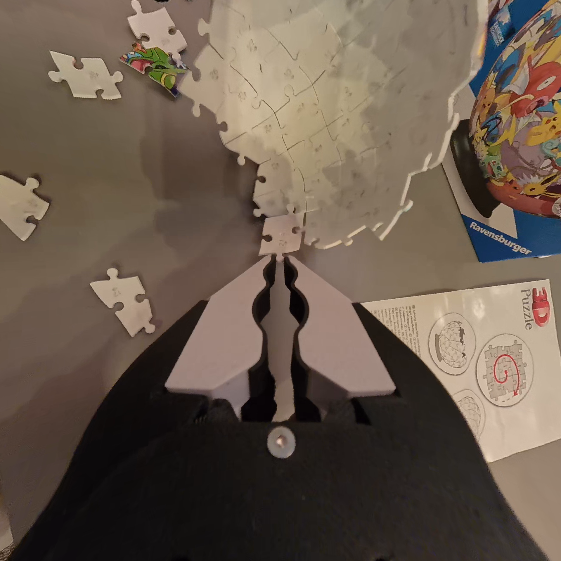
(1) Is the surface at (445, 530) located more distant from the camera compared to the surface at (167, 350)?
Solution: No
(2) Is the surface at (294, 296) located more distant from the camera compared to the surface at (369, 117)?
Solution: No
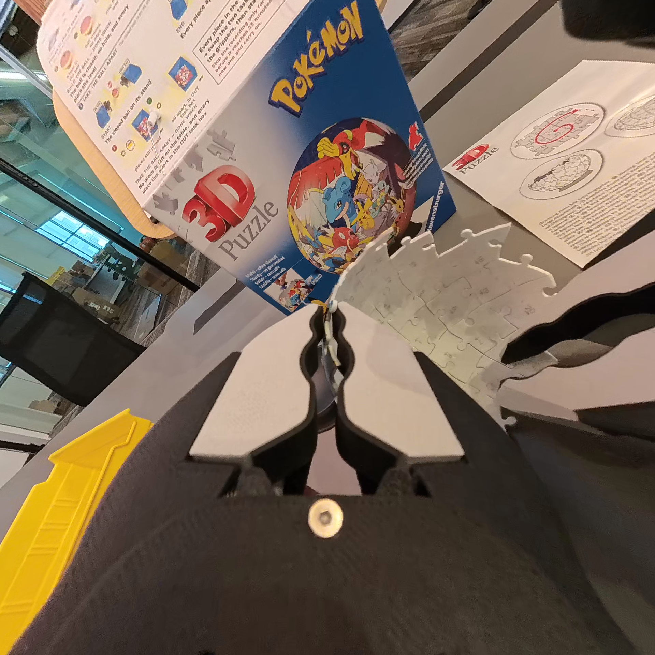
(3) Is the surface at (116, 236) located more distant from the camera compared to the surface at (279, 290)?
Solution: Yes
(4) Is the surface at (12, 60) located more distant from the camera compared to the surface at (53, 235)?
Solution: No
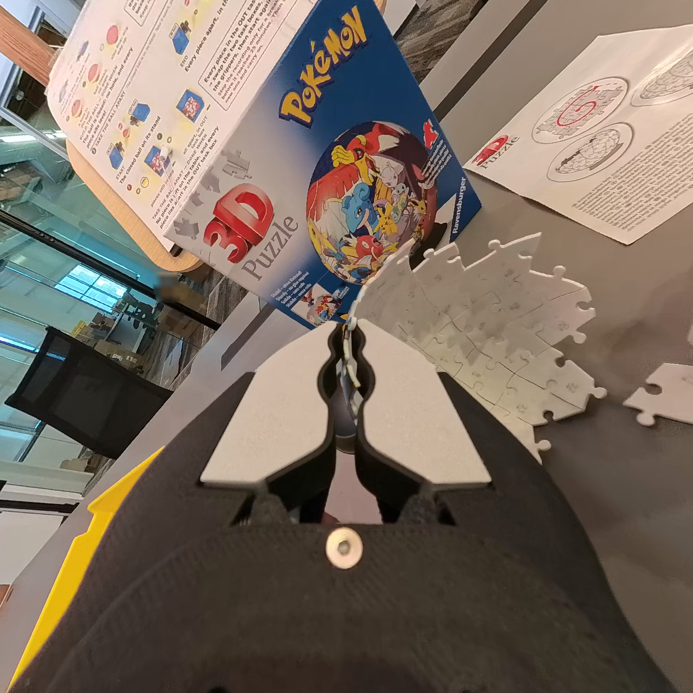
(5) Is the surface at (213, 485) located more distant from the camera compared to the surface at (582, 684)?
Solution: Yes
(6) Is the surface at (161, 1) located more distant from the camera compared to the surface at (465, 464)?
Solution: Yes
